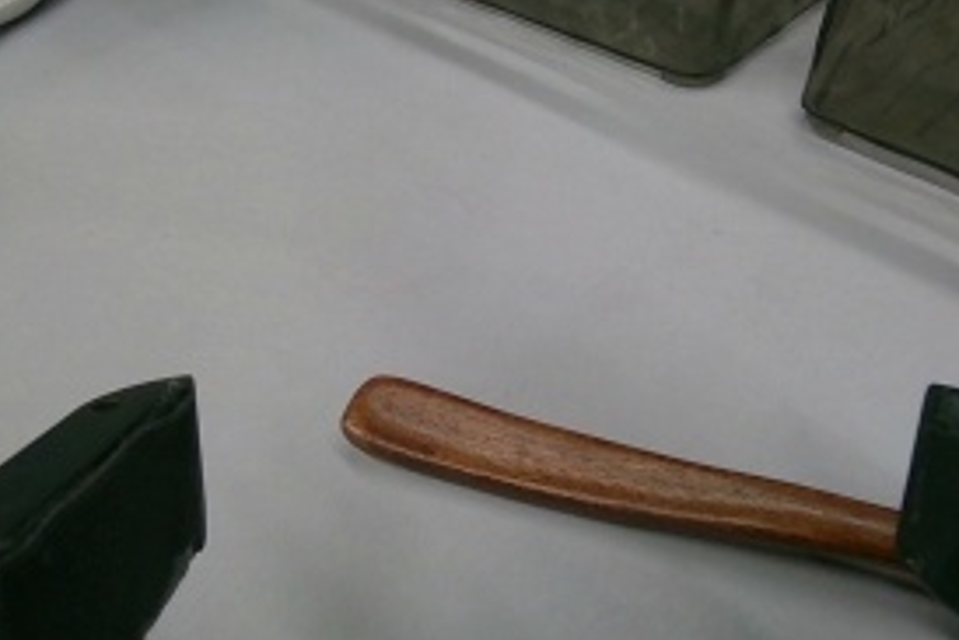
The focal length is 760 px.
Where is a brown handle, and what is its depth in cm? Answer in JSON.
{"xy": [568, 470], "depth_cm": 13.3}
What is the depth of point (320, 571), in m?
0.131
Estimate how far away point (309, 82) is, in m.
0.236
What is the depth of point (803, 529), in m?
0.120
